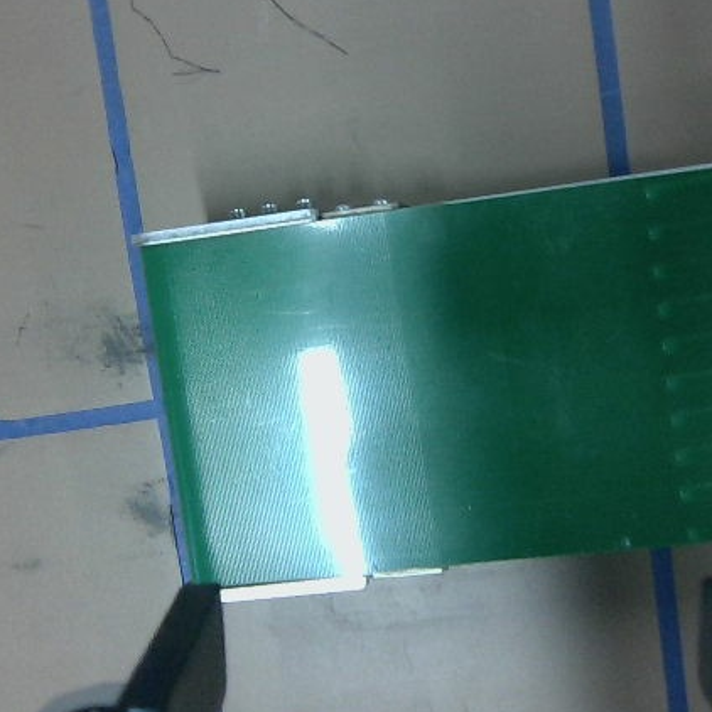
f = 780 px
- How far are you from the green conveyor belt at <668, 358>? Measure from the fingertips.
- Approx. 7 in
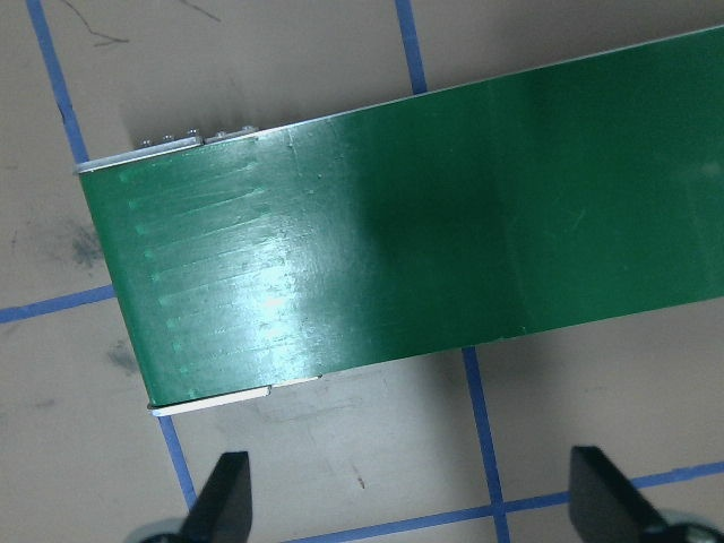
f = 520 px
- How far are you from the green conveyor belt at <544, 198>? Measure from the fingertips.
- Approx. 8 in
